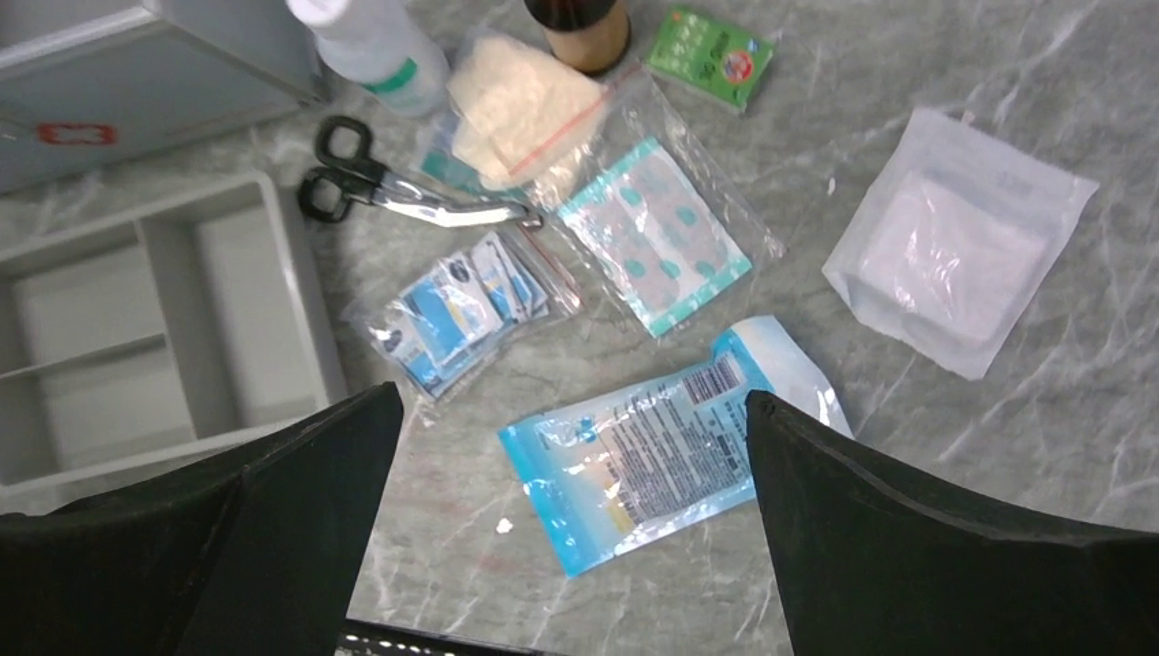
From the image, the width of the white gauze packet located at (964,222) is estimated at 9.5 centimetres.
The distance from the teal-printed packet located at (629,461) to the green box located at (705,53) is 21.6 centimetres.
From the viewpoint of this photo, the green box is 29.8 centimetres away.
